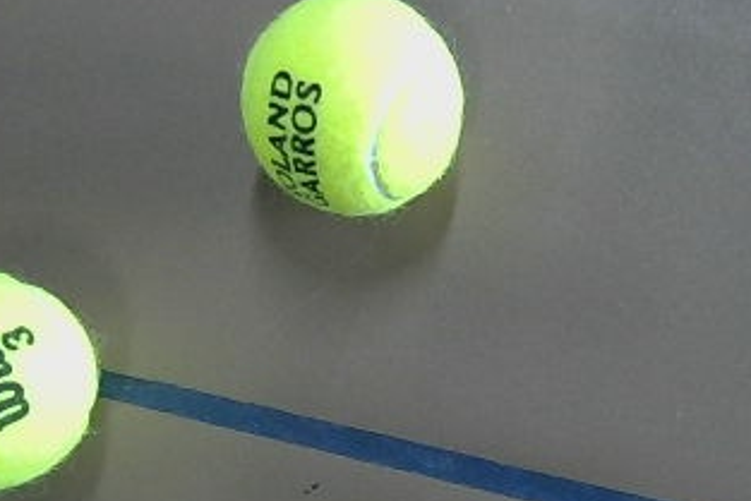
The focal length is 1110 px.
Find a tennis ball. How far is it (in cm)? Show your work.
Pixel: (351, 82)
Endpoints: (241, 101), (461, 101)
Apparent size = 461 - 241 = 220 px
Physical size ≈ 6.5 cm
Distance from the camera = focal length · physical size / apparent size = 1110 · 6.5 / 220 = 32.8 cm
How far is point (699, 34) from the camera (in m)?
0.373
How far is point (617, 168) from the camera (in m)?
0.369
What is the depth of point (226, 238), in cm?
37.8
